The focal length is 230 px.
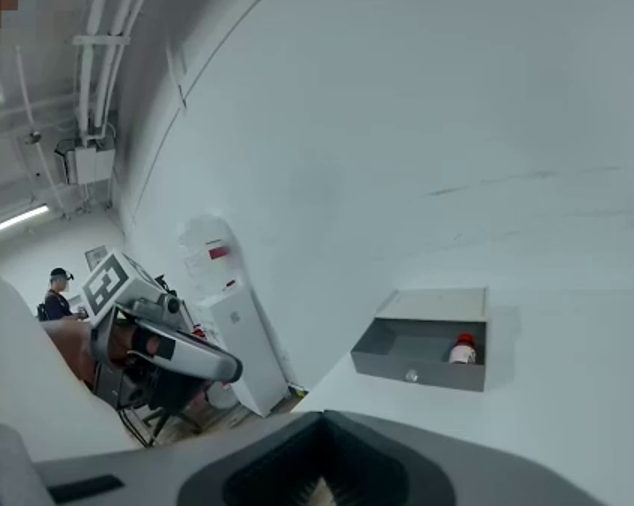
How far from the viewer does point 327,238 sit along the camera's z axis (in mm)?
769

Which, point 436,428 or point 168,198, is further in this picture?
point 168,198

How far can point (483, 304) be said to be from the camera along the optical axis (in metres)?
0.327

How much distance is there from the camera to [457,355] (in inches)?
10.15

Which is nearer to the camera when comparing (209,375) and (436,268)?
(209,375)

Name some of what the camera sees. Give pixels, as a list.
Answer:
- person (57, 295)
- water dispenser (237, 321)

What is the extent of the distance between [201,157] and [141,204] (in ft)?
4.927

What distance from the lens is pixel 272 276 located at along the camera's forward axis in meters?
1.012

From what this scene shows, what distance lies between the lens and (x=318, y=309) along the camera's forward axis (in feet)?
2.913

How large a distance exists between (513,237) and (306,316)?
2.575ft

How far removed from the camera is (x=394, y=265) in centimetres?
64.5

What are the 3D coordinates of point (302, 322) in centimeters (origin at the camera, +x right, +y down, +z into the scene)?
(-6.9, 30.9, 97.4)

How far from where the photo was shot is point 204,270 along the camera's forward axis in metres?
1.035

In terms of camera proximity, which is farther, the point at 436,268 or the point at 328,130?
the point at 328,130

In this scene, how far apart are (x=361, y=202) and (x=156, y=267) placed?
250.2 cm

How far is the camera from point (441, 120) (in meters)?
0.479

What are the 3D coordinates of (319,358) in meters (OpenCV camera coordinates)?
(0.012, 0.485, 0.968)

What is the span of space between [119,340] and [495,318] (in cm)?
58.3
